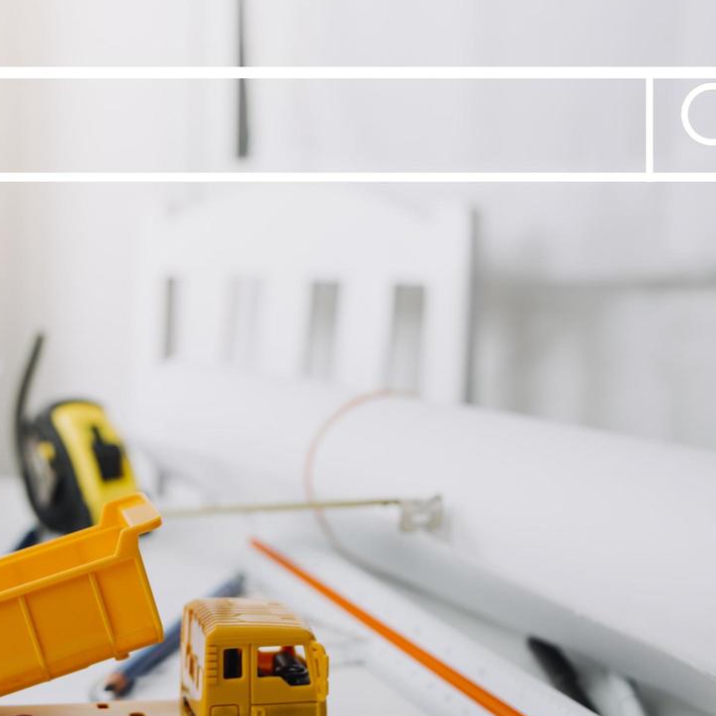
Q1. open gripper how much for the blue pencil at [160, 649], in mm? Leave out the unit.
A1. 7

